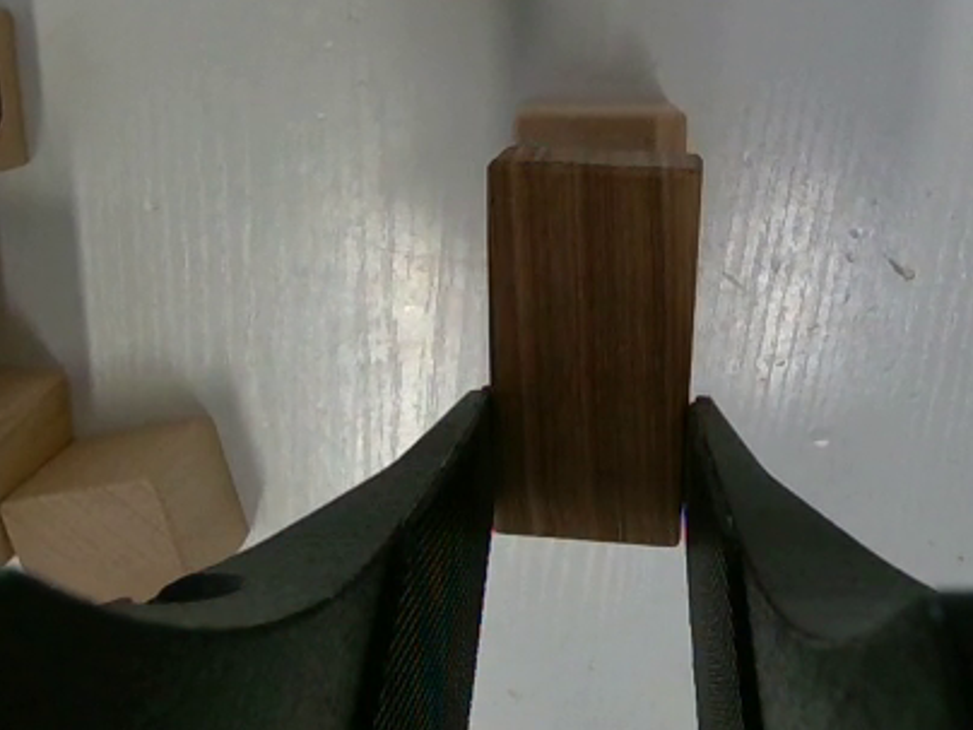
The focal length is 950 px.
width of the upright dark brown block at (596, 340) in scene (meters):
0.029
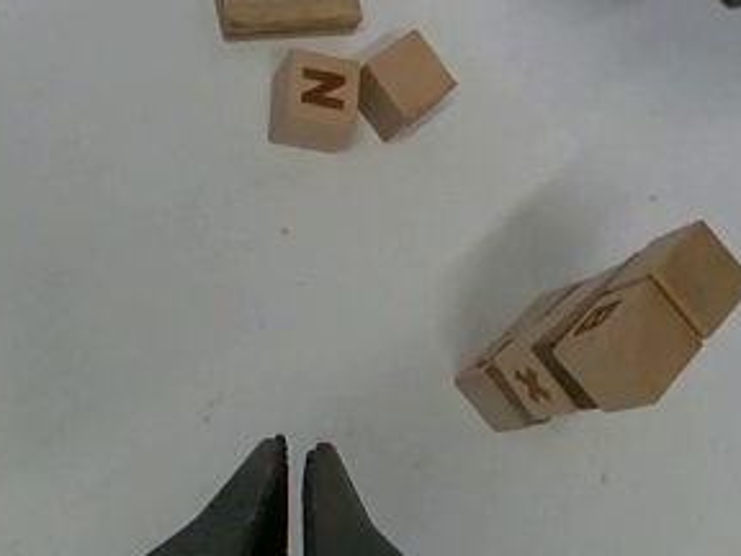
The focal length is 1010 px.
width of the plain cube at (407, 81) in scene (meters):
0.037
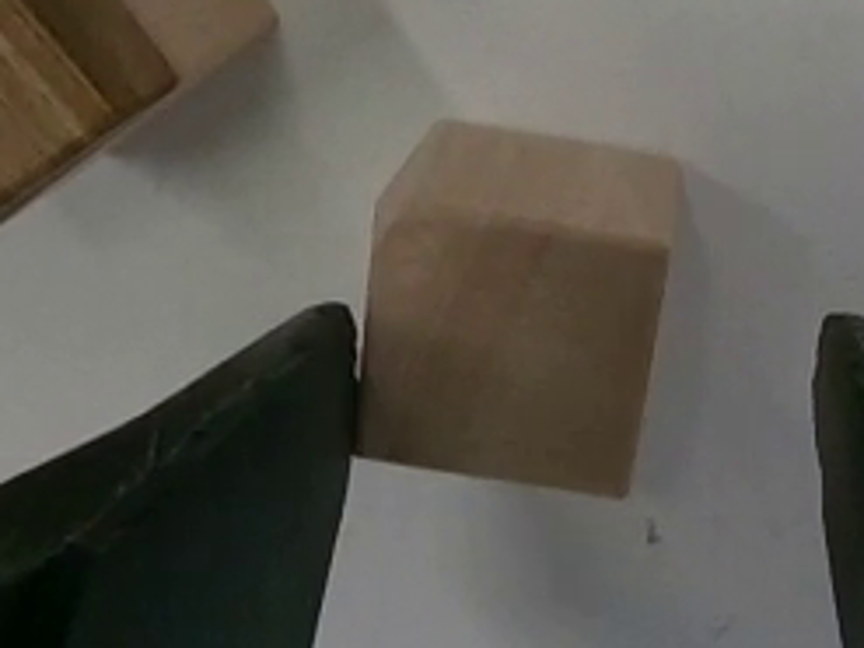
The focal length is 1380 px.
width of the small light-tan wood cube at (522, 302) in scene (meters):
0.030
